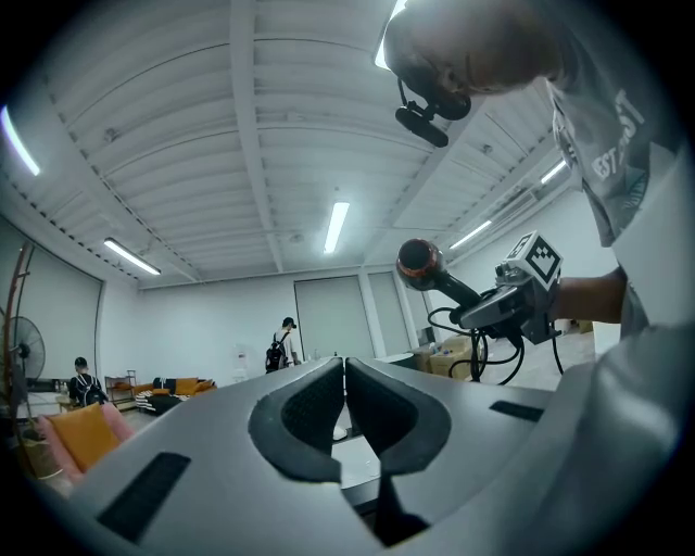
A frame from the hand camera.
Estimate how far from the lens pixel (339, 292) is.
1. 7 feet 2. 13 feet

2

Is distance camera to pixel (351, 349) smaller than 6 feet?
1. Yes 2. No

2

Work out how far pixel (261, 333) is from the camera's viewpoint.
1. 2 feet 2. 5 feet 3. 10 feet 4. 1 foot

3

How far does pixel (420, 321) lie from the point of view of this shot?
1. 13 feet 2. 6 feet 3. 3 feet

1

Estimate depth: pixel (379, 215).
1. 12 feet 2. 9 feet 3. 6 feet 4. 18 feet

2

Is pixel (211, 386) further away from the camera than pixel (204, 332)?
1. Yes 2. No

2

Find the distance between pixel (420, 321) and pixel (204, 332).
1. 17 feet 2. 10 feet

1

